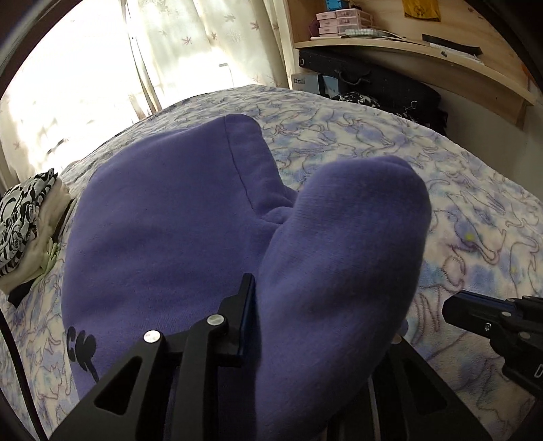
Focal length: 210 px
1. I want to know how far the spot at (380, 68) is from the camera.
The estimated depth of the spot at (380, 68) from the camera is 61.1 cm.
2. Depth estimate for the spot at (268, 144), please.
The depth at the spot at (268, 144) is 37.7 cm.
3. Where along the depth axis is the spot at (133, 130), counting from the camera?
In camera coordinates, the spot at (133, 130) has a depth of 74.1 cm.
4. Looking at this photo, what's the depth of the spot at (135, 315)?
Measured from the camera, the spot at (135, 315) is 9.1 cm away.
